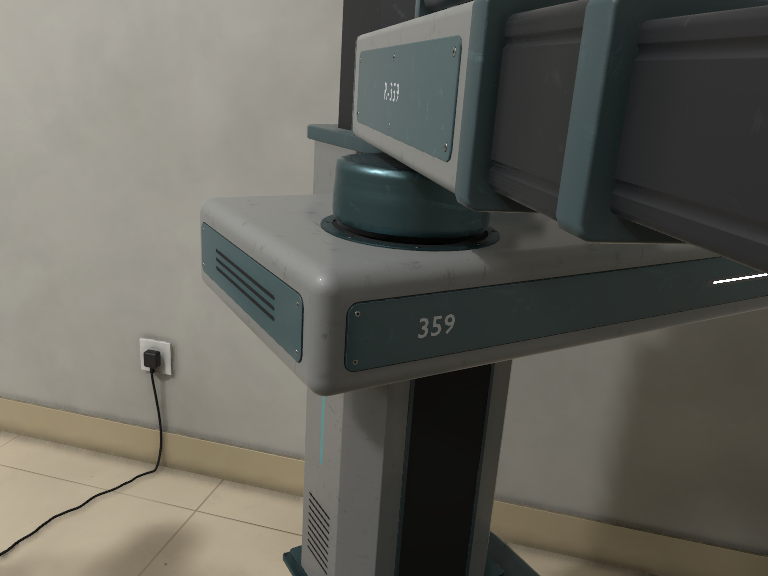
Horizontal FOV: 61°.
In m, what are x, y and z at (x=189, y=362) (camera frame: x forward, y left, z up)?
(1.566, 0.464, -0.178)

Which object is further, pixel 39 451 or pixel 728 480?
pixel 39 451

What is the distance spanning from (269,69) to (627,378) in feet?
3.102

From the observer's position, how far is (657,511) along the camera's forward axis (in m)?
1.368

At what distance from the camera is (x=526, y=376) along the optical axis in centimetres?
136.0

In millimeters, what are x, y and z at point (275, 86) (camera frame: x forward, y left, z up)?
(1325, 219, 407)

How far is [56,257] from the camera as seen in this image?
1.580 metres

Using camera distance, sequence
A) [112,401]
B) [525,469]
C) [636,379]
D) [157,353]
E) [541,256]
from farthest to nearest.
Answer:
[112,401]
[157,353]
[525,469]
[636,379]
[541,256]

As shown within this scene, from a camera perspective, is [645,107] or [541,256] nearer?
[645,107]

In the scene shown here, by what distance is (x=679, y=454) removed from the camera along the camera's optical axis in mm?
1323

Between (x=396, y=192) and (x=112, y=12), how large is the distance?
117.7 cm

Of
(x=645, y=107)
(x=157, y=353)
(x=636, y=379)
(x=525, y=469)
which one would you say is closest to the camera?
(x=645, y=107)

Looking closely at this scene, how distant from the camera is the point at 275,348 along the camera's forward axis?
1.585ft

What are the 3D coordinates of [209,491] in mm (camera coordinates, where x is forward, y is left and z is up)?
(1577, 419, -489)

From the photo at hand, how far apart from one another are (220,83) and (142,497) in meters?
0.959

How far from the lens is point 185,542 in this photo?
1403 millimetres

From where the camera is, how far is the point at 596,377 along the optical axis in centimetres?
132.2

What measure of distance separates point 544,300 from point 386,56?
217 millimetres

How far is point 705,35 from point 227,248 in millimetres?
451

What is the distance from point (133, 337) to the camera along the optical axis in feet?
5.208

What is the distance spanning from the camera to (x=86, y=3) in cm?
137.9

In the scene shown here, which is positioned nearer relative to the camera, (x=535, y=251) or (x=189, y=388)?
(x=535, y=251)

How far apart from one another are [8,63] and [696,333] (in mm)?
1564
